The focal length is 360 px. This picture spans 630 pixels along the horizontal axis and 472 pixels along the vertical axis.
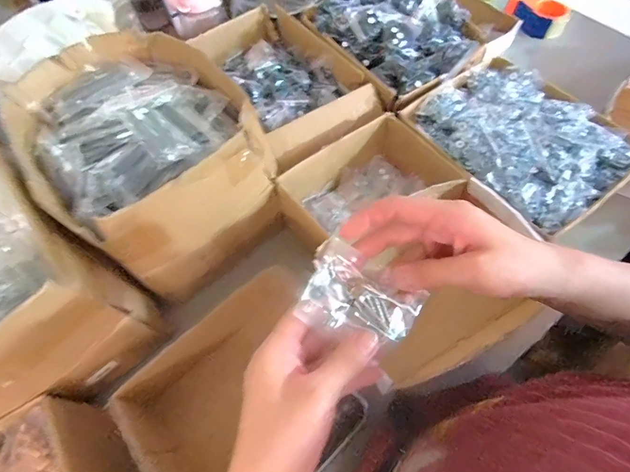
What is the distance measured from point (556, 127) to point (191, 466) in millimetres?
686

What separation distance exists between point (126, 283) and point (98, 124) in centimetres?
22.6

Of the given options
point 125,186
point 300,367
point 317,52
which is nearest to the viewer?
point 300,367

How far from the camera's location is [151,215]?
17.56 inches

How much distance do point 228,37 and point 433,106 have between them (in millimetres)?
480

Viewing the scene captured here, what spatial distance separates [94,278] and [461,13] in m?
0.78

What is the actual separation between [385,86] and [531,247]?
48.3cm

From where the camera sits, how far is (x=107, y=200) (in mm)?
477

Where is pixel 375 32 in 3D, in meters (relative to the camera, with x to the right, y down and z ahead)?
(0.112, -0.375, 0.659)

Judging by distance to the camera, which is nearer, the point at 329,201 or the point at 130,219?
the point at 130,219

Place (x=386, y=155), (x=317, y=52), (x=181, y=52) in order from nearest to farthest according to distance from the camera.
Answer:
(x=181, y=52), (x=386, y=155), (x=317, y=52)

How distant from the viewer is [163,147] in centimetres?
49.6

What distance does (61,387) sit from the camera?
1.507ft

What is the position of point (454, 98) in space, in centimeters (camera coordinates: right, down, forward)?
(24.0, -23.6, 60.3)

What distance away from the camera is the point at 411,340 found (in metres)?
0.41

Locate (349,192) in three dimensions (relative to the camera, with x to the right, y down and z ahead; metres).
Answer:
(0.062, -0.077, 0.642)

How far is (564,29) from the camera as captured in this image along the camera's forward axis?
82.9cm

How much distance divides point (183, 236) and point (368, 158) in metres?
0.34

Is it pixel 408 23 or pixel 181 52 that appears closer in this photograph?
pixel 181 52

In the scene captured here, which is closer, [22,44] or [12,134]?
[12,134]

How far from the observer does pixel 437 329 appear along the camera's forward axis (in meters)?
0.40

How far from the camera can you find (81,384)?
482mm

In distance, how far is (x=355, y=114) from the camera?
0.66m
